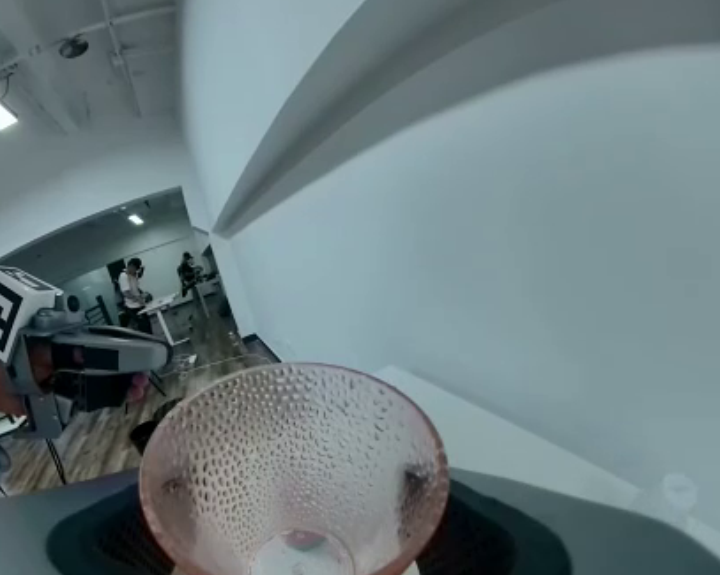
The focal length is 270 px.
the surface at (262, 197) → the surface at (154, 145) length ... 100.0 inches
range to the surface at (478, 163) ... 18.0 inches
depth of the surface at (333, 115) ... 28.7 inches
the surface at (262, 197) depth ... 57.4 inches
